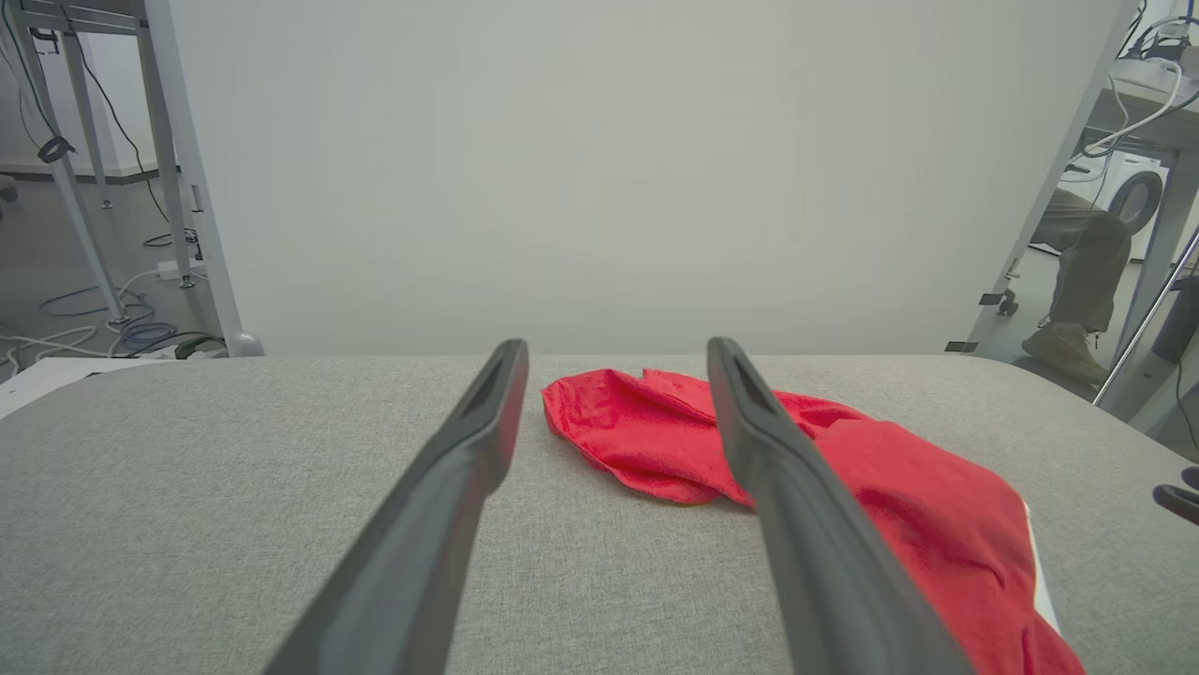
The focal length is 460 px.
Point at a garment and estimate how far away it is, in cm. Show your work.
Position in the image: (1084, 232)
Endpoints: (1059, 321), (1092, 207)
Span in pixels = sqrt((1092 - 1059)^2 + (321 - 207)^2) = 119 px
Physical span ≈ 38.5 cm
Distance = focal length * physical span / span in pixels = 460 * 38.5 / 119 = 148.8 cm
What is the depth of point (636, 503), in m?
0.28
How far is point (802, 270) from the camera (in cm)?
68.4
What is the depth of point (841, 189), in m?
0.63
